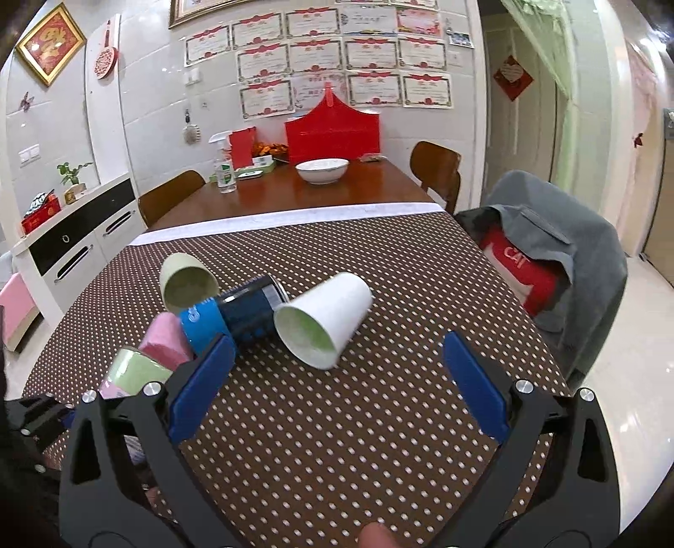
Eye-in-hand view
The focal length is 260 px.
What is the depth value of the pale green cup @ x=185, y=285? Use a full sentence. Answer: Seen from the camera, the pale green cup @ x=185, y=285 lies at a depth of 30.5 centimeters.
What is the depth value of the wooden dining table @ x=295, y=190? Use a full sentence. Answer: Seen from the camera, the wooden dining table @ x=295, y=190 lies at a depth of 74.3 centimeters.
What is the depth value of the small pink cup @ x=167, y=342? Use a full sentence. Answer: Seen from the camera, the small pink cup @ x=167, y=342 lies at a depth of 20.7 centimeters.
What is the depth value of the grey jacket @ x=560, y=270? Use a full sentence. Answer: Seen from the camera, the grey jacket @ x=560, y=270 lies at a depth of 38.2 centimeters.
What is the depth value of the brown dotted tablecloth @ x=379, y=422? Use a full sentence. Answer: Seen from the camera, the brown dotted tablecloth @ x=379, y=422 lies at a depth of 18.9 centimeters.
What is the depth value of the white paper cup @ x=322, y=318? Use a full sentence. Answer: Seen from the camera, the white paper cup @ x=322, y=318 lies at a depth of 21.6 centimeters.
